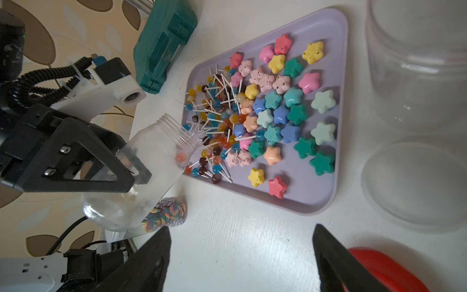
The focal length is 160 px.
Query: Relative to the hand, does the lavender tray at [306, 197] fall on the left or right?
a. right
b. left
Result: a
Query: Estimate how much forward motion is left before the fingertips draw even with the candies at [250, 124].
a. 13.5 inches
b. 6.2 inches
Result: b
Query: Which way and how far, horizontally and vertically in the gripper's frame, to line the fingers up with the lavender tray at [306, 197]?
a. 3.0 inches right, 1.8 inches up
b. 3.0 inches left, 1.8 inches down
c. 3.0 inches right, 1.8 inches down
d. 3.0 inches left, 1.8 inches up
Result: c
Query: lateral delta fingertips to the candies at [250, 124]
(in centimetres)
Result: 1.7 centimetres right
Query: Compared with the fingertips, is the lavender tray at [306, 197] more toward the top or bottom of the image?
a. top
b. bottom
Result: a
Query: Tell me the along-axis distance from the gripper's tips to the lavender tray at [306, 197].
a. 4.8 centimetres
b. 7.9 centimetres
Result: b
